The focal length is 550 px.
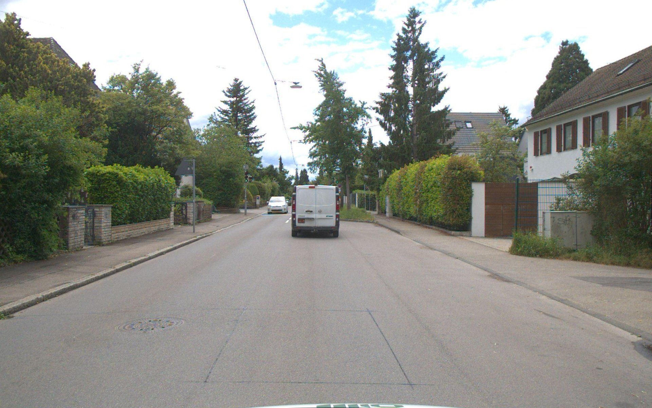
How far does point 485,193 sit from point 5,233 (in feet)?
54.8

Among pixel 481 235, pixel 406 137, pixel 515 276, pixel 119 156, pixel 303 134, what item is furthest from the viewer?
pixel 303 134

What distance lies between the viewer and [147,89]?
33.4 meters

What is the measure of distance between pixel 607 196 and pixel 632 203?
74 cm

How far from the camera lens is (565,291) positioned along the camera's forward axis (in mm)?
9250

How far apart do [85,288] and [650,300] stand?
30.5 feet

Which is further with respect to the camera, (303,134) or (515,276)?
(303,134)

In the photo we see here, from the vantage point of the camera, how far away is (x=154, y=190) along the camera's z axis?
20.4 m

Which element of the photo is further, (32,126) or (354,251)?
(354,251)

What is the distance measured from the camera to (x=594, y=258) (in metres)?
13.7

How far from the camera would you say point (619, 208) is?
14.1 meters

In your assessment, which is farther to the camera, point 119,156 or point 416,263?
point 119,156

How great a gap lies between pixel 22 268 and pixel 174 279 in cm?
326

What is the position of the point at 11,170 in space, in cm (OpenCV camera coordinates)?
(-655, -59, 1121)

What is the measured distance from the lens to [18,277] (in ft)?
33.0

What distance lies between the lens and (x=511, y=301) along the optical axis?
28.0 feet

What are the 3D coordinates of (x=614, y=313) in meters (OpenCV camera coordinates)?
(3.92, 1.48, 7.57)

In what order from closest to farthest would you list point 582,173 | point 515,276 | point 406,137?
point 515,276 < point 582,173 < point 406,137

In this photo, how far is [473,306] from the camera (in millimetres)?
8104

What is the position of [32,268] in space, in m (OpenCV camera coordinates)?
(-6.10, 1.32, 11.20)

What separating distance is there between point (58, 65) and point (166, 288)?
50.9 ft

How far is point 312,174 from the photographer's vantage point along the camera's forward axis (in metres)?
63.9

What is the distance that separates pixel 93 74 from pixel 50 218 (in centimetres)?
1253
